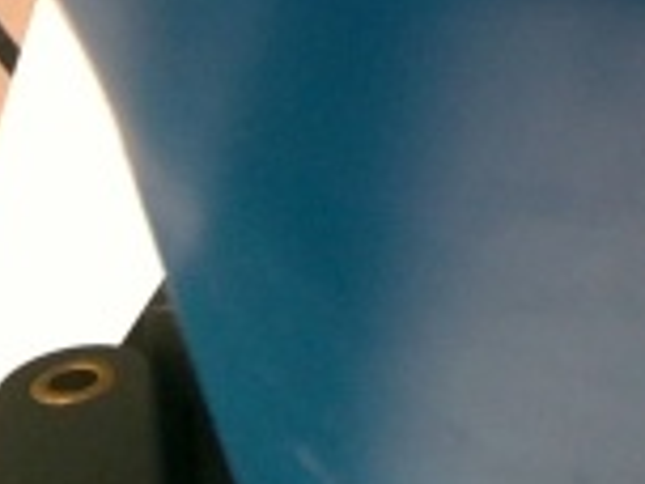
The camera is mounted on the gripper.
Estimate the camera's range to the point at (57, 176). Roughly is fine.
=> 36 centimetres
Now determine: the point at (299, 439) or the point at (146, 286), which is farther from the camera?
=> the point at (146, 286)
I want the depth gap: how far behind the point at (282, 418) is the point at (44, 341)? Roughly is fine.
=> 25 centimetres
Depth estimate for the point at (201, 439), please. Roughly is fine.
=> 9 centimetres
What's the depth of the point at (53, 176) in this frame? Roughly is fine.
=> 36 centimetres
